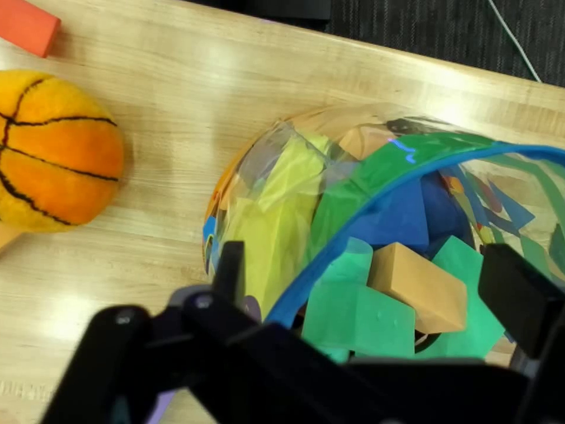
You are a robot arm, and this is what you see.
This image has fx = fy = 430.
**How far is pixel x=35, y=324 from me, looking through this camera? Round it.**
Roughly 46 cm from the viewpoint.

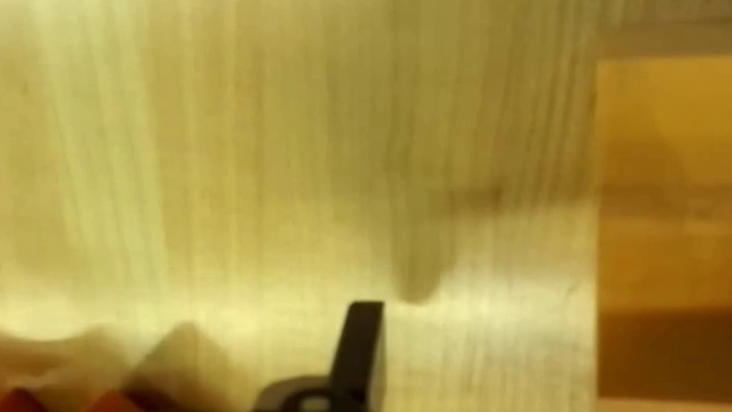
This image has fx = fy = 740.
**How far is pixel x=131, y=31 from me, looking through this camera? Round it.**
Roughly 17 cm from the viewpoint.

